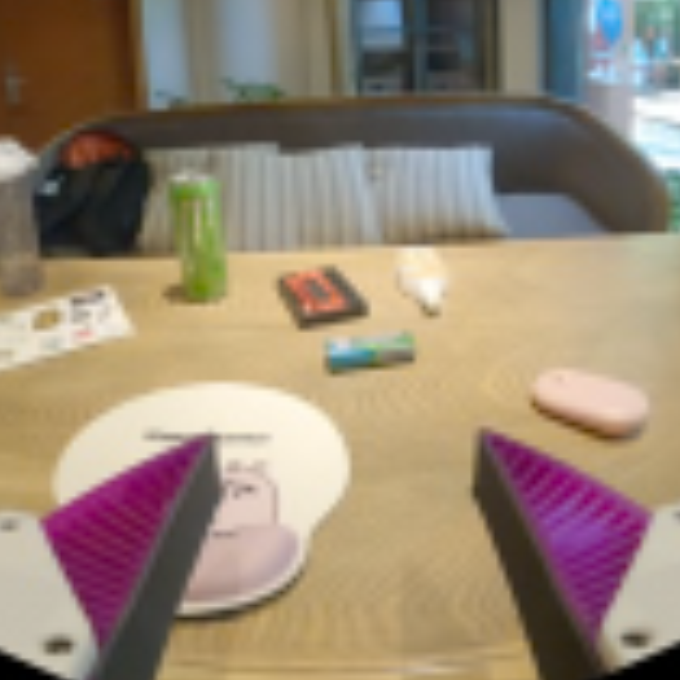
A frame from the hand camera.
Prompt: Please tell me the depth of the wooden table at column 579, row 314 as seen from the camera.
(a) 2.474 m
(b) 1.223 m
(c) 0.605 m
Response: c

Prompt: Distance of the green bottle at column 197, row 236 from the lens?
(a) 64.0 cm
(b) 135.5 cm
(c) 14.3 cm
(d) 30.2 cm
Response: a

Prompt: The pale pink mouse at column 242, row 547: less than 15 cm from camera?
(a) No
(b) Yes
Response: a

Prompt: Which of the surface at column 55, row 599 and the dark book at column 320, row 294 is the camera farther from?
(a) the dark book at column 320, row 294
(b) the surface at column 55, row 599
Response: a

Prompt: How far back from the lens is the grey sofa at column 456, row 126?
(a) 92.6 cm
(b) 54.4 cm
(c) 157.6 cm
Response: c

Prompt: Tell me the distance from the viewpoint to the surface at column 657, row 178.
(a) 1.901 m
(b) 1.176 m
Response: b

